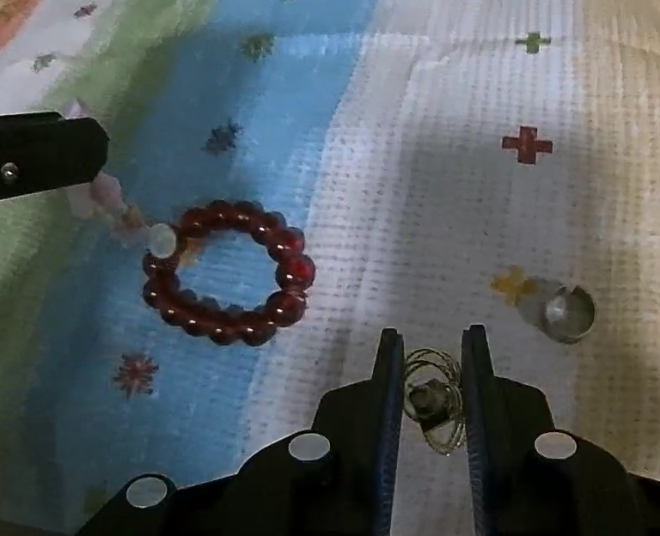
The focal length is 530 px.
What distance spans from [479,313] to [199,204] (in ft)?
0.426

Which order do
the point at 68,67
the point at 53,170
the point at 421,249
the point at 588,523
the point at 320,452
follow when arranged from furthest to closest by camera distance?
the point at 68,67 → the point at 421,249 → the point at 53,170 → the point at 320,452 → the point at 588,523

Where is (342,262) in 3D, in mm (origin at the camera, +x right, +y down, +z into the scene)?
(5, -2, 197)

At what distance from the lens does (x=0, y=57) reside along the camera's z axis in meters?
0.358

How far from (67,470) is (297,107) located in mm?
191

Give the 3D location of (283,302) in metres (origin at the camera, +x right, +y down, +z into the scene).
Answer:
(-0.018, 0.013, 0.196)

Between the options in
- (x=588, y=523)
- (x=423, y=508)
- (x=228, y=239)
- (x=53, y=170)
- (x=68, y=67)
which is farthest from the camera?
(x=68, y=67)

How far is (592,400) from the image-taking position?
151mm

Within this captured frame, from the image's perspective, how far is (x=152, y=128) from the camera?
26.2 cm

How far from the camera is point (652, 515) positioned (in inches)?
2.46

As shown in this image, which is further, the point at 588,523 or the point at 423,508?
the point at 423,508

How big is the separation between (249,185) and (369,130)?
5.7 cm

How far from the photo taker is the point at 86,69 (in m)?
0.306

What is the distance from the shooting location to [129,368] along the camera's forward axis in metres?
0.206

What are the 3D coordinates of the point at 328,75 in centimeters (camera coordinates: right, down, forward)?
(-0.3, -9.1, 24.0)

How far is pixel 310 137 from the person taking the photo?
0.226 meters

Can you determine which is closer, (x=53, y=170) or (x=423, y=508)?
(x=53, y=170)

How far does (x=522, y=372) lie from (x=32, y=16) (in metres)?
0.464

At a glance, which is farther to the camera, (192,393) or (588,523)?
(192,393)

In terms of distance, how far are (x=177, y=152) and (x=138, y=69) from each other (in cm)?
8.5

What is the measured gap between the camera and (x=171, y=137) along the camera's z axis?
25.5 centimetres

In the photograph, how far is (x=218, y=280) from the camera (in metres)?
0.210

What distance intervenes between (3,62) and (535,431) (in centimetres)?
45.0
